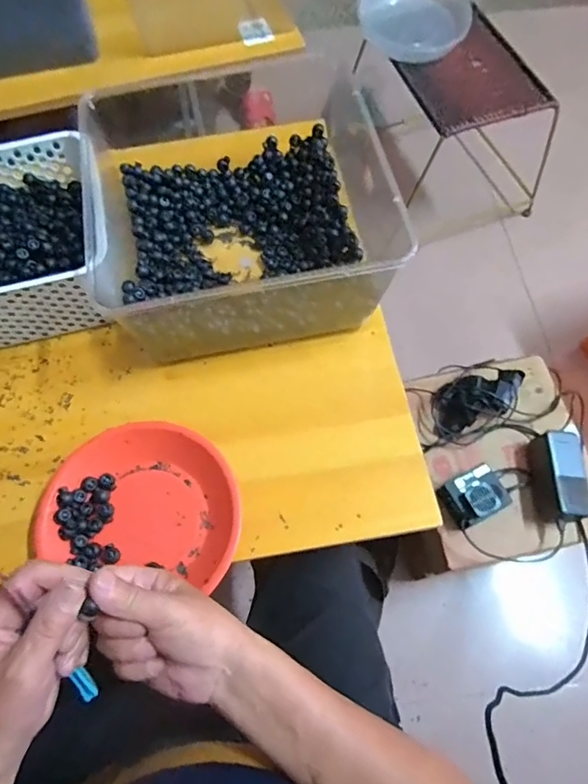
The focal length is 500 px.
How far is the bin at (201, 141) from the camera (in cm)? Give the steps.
Endpoints: (84, 253), (399, 190)
Real span ≈ 36.6 cm
Span in the image = √((399 - 84)² + (253 - 190)²) = 321 px
Depth = focal length × real span / span in the image = 500 × 36.6 / 321 = 57.0 cm
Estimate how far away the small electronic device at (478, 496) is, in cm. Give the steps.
Endpoints: (442, 505), (499, 475)
Real span ≈ 9.6 cm
Span in the image = √((499 - 442)² + (505 - 475)²) = 64 px
Depth = focal length × real span / span in the image = 500 × 9.6 / 64 = 75.0 cm
